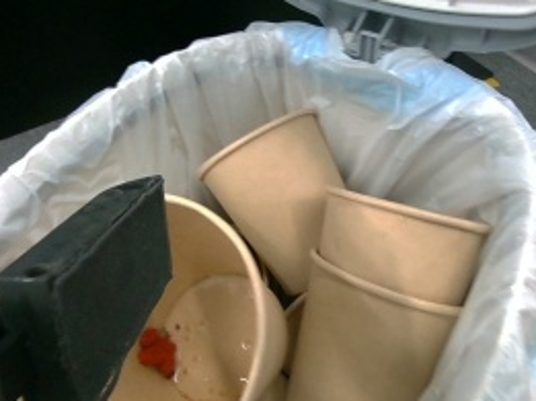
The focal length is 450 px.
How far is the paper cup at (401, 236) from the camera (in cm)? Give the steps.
Physical span ≈ 3.0 cm
Opposite edges: (390, 287), (409, 207)
Span in the image = √((409 − 390)² + (287 − 207)²) = 82 px
Distance = focal length × physical span ÷ span in the image = 450 × 3.0 ÷ 82 = 16.5 cm
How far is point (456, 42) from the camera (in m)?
0.211
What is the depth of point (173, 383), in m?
0.190
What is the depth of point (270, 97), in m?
0.258
